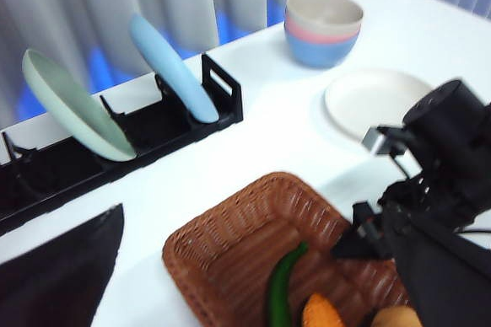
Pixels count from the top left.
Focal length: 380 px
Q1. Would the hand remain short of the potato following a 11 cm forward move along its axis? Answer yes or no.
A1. yes

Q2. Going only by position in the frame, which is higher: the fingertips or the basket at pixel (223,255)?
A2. the fingertips

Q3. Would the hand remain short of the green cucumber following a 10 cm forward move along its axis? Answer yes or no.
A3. yes

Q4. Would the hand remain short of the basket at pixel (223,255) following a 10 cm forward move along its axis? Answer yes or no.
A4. yes

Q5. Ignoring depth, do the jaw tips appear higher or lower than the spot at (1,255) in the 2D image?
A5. higher

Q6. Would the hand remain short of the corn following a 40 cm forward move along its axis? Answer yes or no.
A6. no

